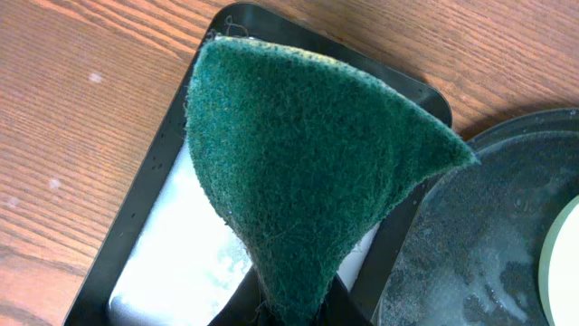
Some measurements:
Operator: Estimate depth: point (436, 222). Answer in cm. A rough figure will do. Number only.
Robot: 24
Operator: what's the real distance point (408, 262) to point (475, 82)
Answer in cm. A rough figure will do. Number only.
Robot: 17
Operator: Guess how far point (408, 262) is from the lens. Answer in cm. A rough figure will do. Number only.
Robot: 24
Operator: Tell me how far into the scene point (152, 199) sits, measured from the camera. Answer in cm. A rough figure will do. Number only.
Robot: 22
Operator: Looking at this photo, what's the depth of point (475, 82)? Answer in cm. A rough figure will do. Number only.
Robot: 26
